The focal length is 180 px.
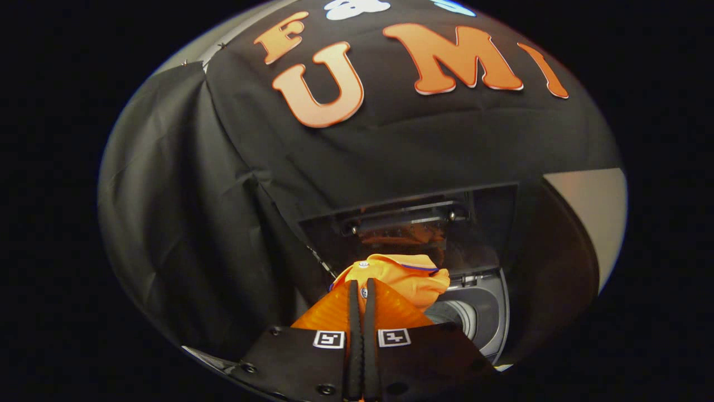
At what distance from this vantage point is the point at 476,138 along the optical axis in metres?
0.441

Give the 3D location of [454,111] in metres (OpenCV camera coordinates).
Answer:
(0.274, -0.311, 0.414)

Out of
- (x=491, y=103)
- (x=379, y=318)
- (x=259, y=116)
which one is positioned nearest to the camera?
(x=379, y=318)

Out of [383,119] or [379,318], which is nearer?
[379,318]

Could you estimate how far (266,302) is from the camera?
578 mm

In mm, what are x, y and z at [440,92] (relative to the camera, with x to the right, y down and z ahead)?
(230, -371, 387)

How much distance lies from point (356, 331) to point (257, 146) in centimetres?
79.4

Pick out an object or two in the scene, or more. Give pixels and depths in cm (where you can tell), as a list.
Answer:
- washing machine (494, 313)
- orange garment (399, 279): 13.8 cm
- pale panel (591, 212)

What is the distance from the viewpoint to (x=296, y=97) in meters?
0.492

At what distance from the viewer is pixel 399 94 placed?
0.425 metres

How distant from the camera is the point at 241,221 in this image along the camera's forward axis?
58.8 cm

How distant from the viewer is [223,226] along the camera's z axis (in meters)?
0.527

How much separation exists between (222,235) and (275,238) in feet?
0.794

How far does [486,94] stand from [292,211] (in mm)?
898

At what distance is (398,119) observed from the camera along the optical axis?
0.481 m

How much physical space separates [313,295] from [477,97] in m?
1.179

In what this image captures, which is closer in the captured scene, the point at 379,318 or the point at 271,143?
the point at 379,318

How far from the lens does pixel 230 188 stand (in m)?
0.569
